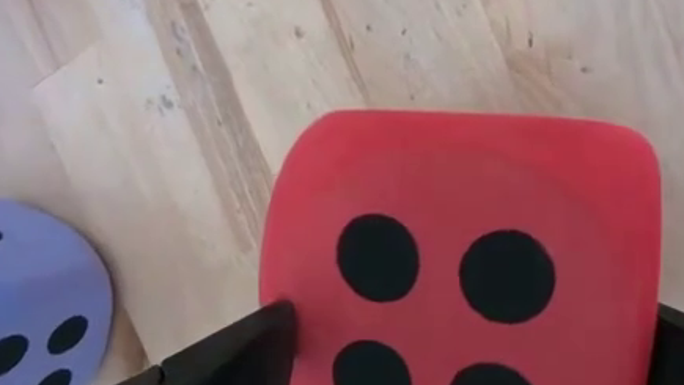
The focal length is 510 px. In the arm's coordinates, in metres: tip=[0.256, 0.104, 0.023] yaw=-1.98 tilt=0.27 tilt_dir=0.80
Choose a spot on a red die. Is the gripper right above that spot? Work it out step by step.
Red die: at (459, 304)
Going straight down, the gripper lands at: (461, 323)
Error right in the image: about 0.002 m
Error up in the image: about 0.011 m
Image right, in the arm's axes = (cos(yaw), sin(yaw)) = (cos(-1.98), sin(-1.98)) = (-0.398, -0.917)
Image up, in the arm's axes = (-sin(yaw), cos(yaw)) = (0.917, -0.398)
Move = error right * image right + error up * image up = 0.002 * (-0.398, -0.917) + 0.011 * (0.917, -0.398) = (0.009, -0.006) m
New position = tip + move = (0.256, 0.104) + (0.009, -0.006) = (0.265, 0.098) m
Distance to move = sqrt(0.009^2 + (-0.006)^2) = 0.011 m
Lined up (within 0.02 m)? 0.011 < 0.02, so yes
